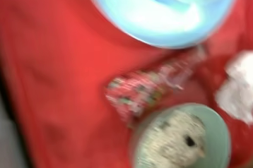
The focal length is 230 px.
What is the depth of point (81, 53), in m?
0.227
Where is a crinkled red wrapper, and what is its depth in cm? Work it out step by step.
Position in the image: (146, 90)
Endpoints: (115, 107), (199, 45)
Span in pixels = √((199 - 115)² + (107 - 45)²) = 104 px
Physical span ≈ 12.3 cm
Distance = focal length × physical span / span in pixels = 230 × 12.3 / 104 = 27.2 cm
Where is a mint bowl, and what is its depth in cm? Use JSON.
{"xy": [213, 163], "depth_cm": 28.3}
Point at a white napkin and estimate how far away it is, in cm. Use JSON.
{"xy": [244, 85], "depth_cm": 28.0}
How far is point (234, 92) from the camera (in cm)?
28.8
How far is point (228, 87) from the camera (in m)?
0.292
